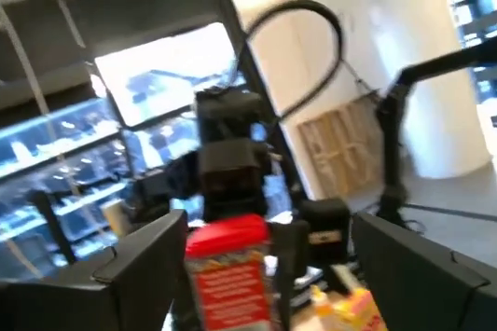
In the direction the gripper is pointing, how far off is the red-lidded container @ column 229, row 270? Answer: Around 0.032 m forward.
If I wanted my jaws lined up with the red-lidded container @ column 229, row 270, how far would I slide sideways? Answer: 0.016 m left, more or less.
in gripper frame, up/down to the red-lidded container @ column 229, row 270? Answer: Just 0.046 m down.
